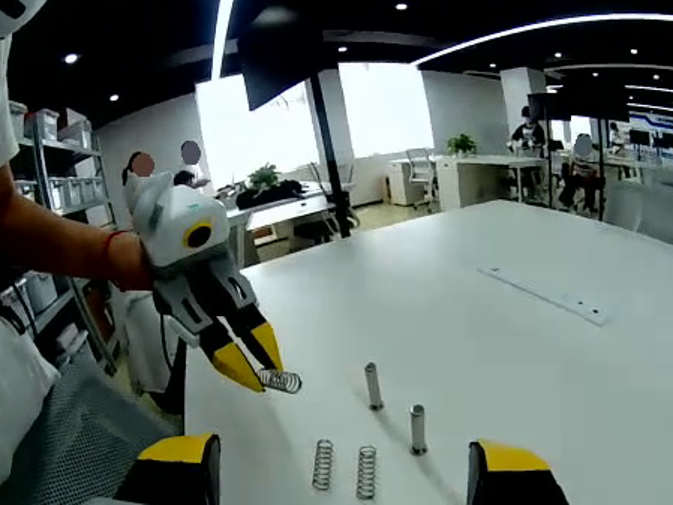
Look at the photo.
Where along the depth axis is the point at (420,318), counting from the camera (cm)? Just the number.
47.4

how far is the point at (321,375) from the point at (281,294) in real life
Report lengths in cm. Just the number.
29.0

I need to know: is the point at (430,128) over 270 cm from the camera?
Yes.

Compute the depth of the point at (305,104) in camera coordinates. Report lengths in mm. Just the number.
4492

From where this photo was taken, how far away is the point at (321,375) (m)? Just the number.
0.385

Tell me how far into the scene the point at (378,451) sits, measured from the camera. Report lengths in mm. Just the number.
258

